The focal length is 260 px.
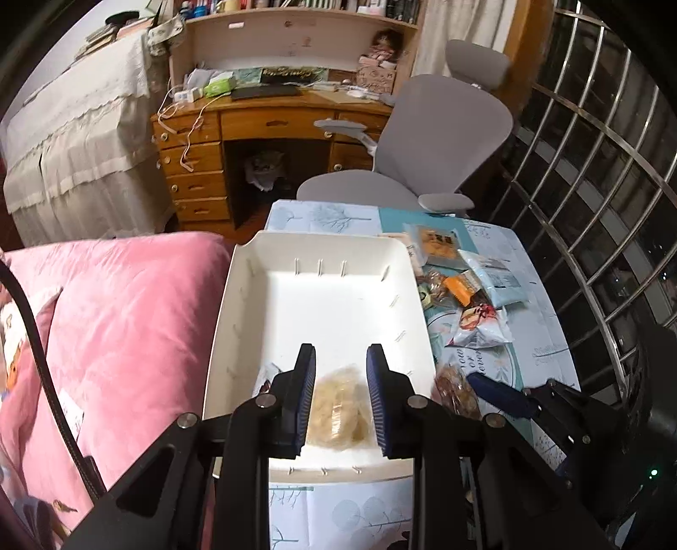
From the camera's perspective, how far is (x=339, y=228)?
512 mm

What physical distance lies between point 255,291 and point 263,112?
34.41 inches

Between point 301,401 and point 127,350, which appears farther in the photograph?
point 127,350

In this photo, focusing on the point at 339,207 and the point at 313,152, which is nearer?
the point at 339,207

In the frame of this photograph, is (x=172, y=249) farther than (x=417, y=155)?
No

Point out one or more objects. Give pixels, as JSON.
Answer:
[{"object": "pale pastry", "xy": [339, 413]}]

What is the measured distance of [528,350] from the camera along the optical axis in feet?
1.30

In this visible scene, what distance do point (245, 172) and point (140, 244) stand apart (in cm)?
95.2

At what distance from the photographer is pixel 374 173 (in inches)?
40.50

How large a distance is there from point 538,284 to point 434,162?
52.4 centimetres

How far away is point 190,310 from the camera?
1.651 ft

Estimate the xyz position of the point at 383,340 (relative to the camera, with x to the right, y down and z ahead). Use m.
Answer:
(0.068, 0.079, 0.376)

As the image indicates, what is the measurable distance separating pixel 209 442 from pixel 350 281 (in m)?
0.38

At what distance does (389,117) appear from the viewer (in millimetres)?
868

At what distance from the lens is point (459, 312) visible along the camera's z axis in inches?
16.85

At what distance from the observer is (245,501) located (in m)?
0.04

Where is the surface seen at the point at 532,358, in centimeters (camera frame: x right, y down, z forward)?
(37.9, 13.8, 38.7)

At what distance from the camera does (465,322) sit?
372 millimetres
